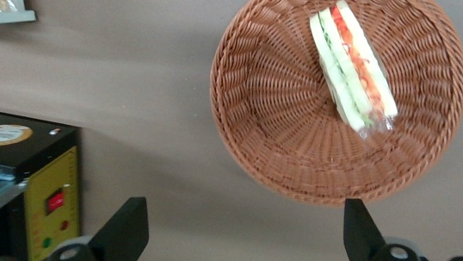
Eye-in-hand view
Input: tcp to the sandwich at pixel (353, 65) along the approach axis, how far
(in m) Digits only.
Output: 0.184
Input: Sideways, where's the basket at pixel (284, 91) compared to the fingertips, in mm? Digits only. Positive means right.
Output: +28
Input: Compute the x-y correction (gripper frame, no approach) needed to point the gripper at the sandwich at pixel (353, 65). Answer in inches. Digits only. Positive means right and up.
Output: +3.7, +2.1
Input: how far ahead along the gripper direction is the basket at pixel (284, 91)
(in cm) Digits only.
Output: 27.4
